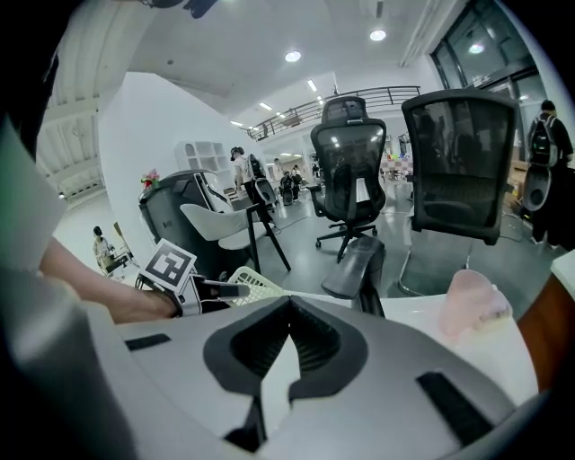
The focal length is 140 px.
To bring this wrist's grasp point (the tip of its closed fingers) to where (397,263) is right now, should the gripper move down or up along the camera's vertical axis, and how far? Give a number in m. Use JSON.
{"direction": "down", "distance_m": 0.203}

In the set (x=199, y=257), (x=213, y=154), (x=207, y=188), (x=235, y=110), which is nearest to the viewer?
(x=199, y=257)

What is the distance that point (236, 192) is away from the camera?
216.3cm

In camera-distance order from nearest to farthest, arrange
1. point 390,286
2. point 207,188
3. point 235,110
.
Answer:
point 390,286 → point 207,188 → point 235,110

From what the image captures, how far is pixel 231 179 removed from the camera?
2675 millimetres

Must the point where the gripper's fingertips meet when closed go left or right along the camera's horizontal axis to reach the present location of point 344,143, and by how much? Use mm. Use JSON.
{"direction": "right", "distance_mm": 332}

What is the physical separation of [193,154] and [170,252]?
2.68m

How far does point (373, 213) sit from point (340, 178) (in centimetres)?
34.6

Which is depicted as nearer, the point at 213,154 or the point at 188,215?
the point at 188,215

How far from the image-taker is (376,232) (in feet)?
4.28

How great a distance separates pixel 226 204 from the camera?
1.30 metres

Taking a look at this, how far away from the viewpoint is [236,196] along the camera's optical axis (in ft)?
6.94

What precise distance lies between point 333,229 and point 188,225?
155.2 centimetres

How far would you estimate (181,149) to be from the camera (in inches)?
67.02

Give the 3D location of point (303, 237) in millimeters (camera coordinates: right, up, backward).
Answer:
(145, -97, -1692)

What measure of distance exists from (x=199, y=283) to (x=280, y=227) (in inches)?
80.33

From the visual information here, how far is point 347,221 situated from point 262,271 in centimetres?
85.5

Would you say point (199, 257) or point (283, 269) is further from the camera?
point (283, 269)

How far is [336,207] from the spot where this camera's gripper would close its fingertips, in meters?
0.90

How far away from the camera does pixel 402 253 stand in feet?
3.05

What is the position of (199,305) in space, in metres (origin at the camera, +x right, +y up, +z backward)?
(-0.130, -0.106, -0.156)

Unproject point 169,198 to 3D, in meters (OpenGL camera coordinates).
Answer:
(-0.911, 0.238, -0.792)

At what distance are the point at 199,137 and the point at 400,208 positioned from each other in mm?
3771

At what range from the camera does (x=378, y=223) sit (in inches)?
59.50

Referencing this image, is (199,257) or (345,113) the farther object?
(199,257)

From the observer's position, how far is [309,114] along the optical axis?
4.40 m

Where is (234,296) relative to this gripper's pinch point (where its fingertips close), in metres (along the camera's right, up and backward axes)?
(-0.092, -0.062, -0.106)
